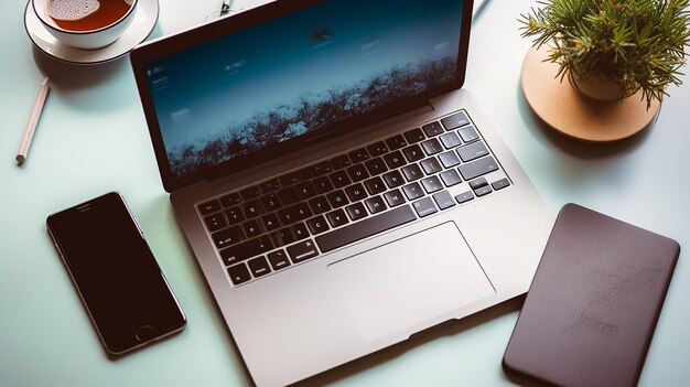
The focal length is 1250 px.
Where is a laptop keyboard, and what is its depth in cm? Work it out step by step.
Pixel: (349, 196)
Endpoints: (215, 245), (488, 150)
Apparent size = sqrt((488 - 215)^2 + (245 - 150)^2) = 289 px
True size ≈ 26.4 cm
Distance = focal length * true size / apparent size = 1250 * 26.4 / 289 = 114.2 cm
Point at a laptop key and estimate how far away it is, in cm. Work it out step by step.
Pixel: (365, 228)
Endpoints: (317, 244), (413, 212)
Apparent size = sqrt((413 - 317)^2 + (244 - 212)^2) = 101 px
True size ≈ 9.1 cm
Distance = focal length * true size / apparent size = 1250 * 9.1 / 101 = 112.6 cm
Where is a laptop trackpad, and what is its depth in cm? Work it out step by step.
Pixel: (410, 281)
Endpoints: (344, 299), (478, 264)
Apparent size = sqrt((478 - 344)^2 + (299 - 264)^2) = 138 px
True size ≈ 12.3 cm
Distance = focal length * true size / apparent size = 1250 * 12.3 / 138 = 111.4 cm
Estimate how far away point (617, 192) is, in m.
1.169
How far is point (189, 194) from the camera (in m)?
1.134
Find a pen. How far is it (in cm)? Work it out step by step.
Pixel: (32, 121)
Endpoints: (18, 164), (47, 77)
Apparent size = sqrt((47 - 18)^2 + (164 - 77)^2) = 92 px
True size ≈ 8.7 cm
Distance = focal length * true size / apparent size = 1250 * 8.7 / 92 = 118.2 cm
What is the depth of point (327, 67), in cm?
110.7
